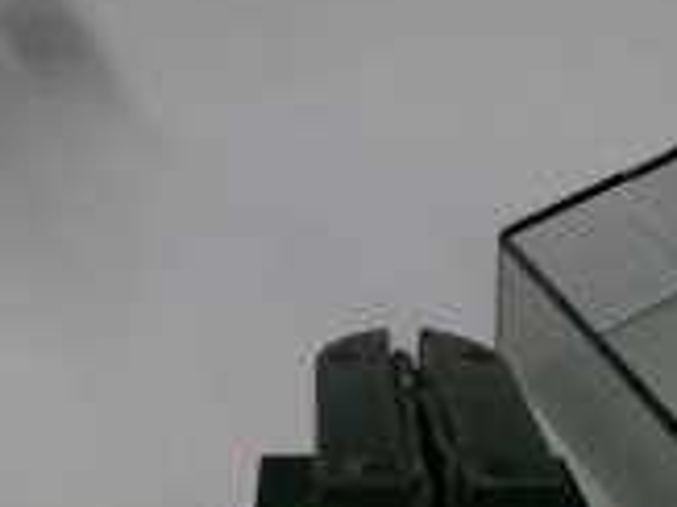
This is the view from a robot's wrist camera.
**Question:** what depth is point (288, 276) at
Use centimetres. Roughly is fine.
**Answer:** about 21 cm

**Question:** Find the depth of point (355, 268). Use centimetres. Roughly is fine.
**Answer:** about 21 cm

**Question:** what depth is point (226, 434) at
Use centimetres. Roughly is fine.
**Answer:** about 18 cm

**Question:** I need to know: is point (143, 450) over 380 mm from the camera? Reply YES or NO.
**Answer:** NO

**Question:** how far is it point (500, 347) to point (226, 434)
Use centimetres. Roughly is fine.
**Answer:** about 6 cm

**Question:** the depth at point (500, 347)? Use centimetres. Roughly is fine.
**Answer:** about 17 cm

